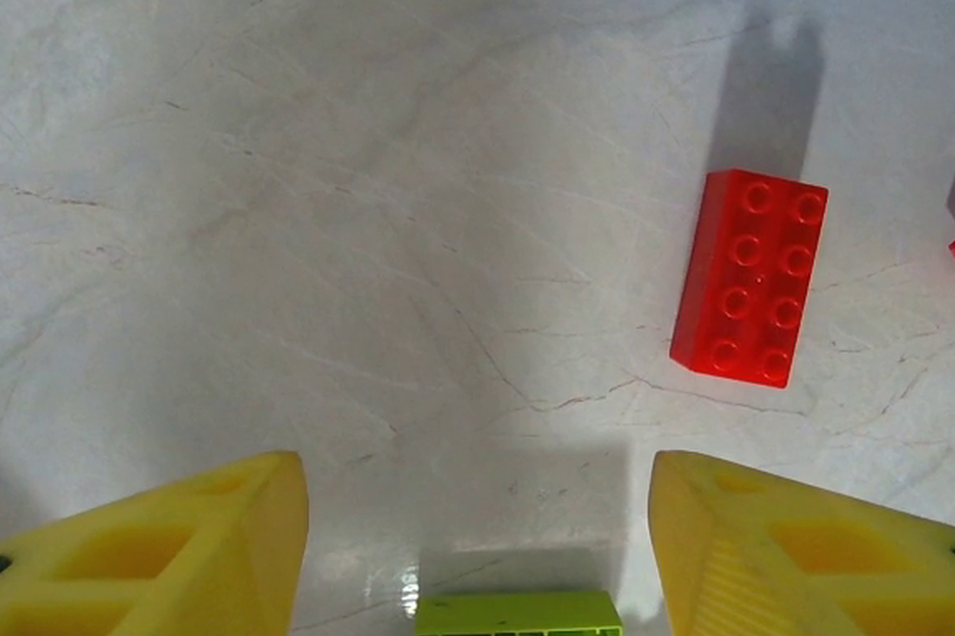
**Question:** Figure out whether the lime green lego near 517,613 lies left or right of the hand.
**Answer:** right

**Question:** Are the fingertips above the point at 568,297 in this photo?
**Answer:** no

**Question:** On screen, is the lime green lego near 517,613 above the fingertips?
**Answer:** no

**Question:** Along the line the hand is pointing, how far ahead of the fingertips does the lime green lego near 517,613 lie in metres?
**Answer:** 0.063

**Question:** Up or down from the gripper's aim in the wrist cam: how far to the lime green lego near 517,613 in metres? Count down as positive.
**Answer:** 0.121

